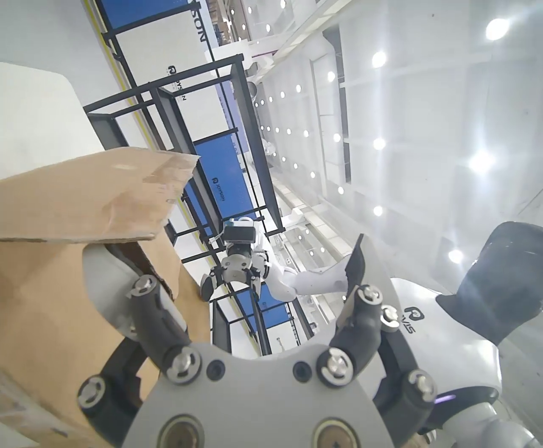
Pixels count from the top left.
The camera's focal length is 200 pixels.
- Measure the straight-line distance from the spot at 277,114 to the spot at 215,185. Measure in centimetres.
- 590.8 cm.
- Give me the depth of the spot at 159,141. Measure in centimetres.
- 249.2 cm.
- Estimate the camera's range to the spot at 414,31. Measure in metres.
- 3.129 m.
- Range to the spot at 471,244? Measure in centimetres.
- 374.2 cm.
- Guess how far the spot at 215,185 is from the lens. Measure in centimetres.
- 288.8 cm.
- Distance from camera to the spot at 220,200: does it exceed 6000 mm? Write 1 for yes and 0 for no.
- 0
